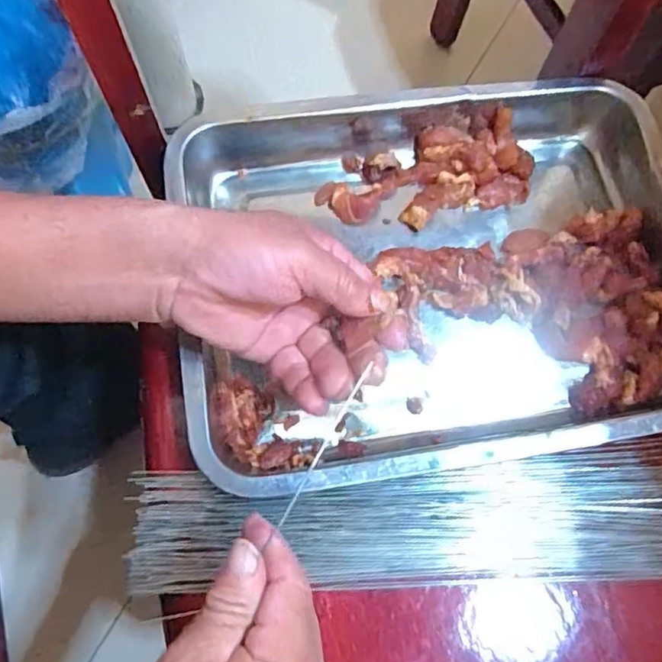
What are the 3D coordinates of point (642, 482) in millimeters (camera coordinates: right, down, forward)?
(199, 97, 365)

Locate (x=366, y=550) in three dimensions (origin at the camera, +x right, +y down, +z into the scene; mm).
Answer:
(22, 132, 344)

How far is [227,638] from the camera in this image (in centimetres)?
22.8

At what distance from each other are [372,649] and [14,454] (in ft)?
2.06

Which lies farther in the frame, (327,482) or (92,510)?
(92,510)

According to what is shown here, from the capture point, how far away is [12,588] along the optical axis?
0.70 meters

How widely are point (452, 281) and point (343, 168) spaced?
125 mm

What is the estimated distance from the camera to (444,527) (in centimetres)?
34.8

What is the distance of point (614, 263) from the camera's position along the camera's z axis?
42.0 cm

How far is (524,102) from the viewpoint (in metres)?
0.45

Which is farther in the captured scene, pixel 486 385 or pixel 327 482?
pixel 486 385

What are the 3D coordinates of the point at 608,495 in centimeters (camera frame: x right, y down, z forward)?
(17.5, 10.4, 36.1)

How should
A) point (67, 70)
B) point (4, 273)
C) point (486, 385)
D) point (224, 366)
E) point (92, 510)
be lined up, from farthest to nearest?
point (92, 510), point (67, 70), point (486, 385), point (224, 366), point (4, 273)

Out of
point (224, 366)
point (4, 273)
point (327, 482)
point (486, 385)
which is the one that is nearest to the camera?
point (4, 273)

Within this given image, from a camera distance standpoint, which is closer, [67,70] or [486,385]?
[486,385]

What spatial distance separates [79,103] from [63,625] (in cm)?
60.8

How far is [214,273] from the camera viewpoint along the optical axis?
28.1cm

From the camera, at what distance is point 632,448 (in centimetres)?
37.6

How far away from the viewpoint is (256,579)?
241 millimetres

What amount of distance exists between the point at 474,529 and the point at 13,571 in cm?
62.8

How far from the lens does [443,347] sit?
59.7cm

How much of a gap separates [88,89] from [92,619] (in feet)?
2.04

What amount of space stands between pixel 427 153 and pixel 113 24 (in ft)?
0.75
